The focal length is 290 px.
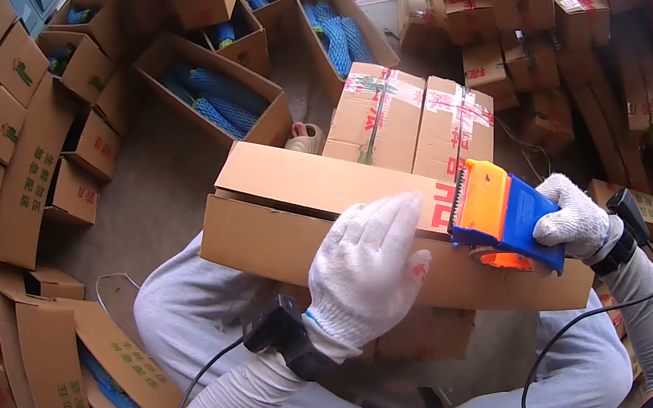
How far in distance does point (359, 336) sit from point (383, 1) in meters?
1.202

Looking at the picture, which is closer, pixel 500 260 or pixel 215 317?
pixel 500 260

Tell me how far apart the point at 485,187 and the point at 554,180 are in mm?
109

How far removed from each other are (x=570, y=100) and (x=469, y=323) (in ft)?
2.556

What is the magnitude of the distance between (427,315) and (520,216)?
0.271 metres

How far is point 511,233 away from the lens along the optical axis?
18.8 cm

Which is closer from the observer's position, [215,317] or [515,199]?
[515,199]

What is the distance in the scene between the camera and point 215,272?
0.464m

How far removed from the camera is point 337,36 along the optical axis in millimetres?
736

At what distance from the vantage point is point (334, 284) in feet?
0.839

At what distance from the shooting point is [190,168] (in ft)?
2.565

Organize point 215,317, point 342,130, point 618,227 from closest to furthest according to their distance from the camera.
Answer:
point 618,227 → point 215,317 → point 342,130

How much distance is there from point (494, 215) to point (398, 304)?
0.120m

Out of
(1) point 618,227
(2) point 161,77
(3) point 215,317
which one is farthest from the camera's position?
(2) point 161,77

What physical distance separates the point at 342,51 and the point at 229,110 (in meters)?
0.342

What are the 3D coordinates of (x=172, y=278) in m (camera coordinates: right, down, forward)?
(-0.246, 0.118, 0.403)

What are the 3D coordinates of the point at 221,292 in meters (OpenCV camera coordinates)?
(-0.183, 0.149, 0.458)

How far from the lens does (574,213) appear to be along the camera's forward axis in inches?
7.37

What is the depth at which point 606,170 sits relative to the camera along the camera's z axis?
0.607 m

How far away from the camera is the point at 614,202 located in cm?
20.4

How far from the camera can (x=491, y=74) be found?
661 mm

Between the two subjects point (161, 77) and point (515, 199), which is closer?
point (515, 199)

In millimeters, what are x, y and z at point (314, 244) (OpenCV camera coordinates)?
(-13, 42, 301)
